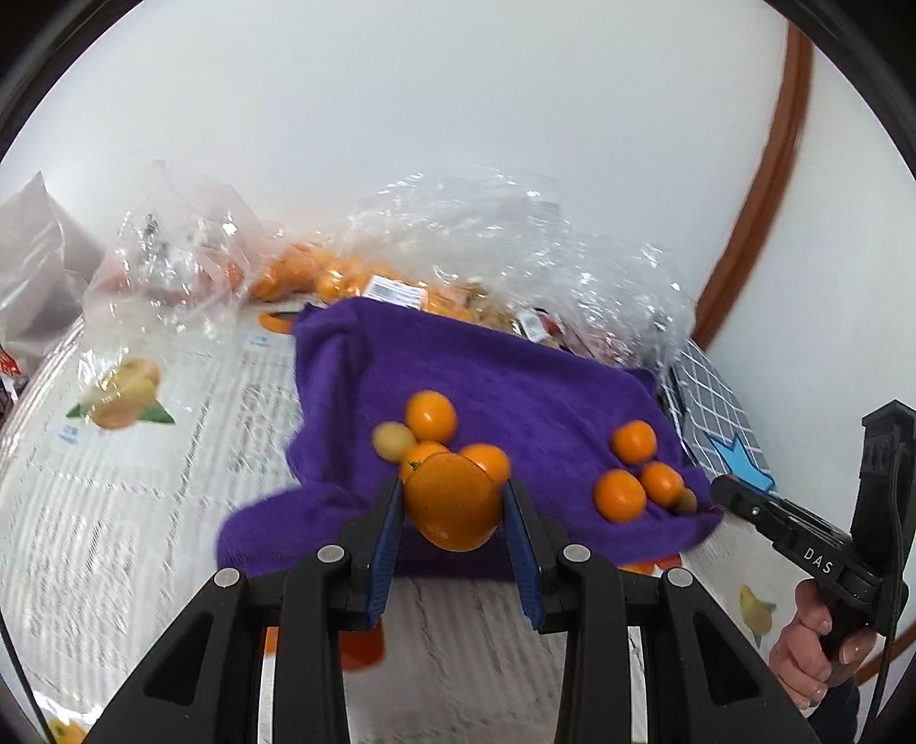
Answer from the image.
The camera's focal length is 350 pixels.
Would you mind estimating how wide the yellowish fruit is (inches)? Just the number.
=> 1.0
Pick the farther one: the purple towel or the yellowish fruit.
=> purple towel
I'm wondering how far the purple towel located at (504, 378) is from the yellowish fruit located at (392, 441). I need it in inches. Just the number.
=> 6.3
